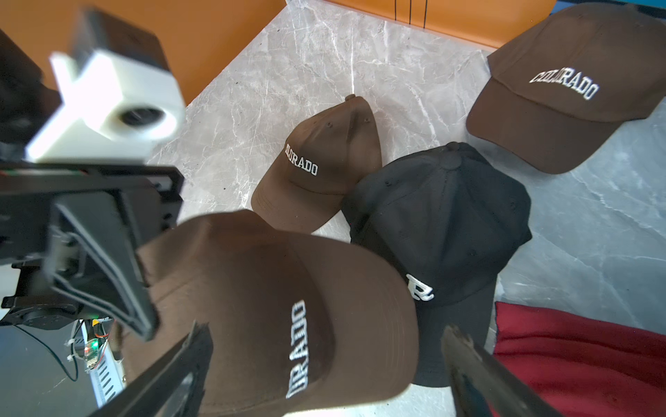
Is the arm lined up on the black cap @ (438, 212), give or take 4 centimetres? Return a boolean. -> False
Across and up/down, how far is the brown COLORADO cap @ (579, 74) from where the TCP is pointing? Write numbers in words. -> Thirty-one centimetres right, nine centimetres up.
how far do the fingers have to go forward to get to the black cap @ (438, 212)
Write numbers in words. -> Twelve centimetres.
